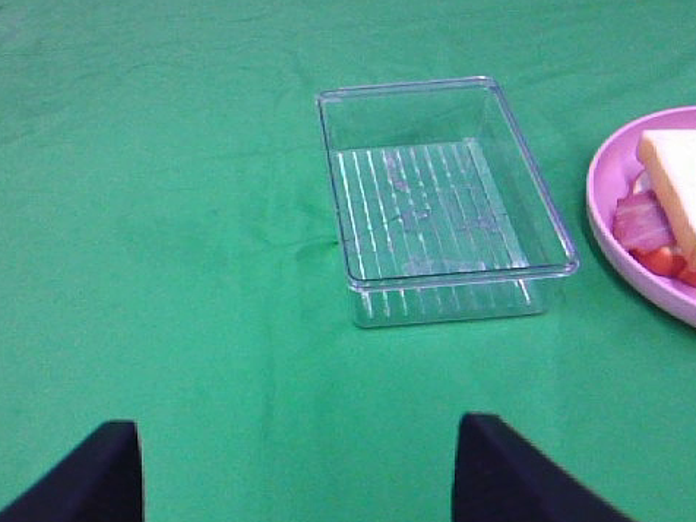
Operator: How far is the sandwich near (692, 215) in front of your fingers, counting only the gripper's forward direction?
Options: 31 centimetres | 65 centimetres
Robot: 31 centimetres
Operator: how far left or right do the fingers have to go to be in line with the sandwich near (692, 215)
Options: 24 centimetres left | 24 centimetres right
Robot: 24 centimetres right
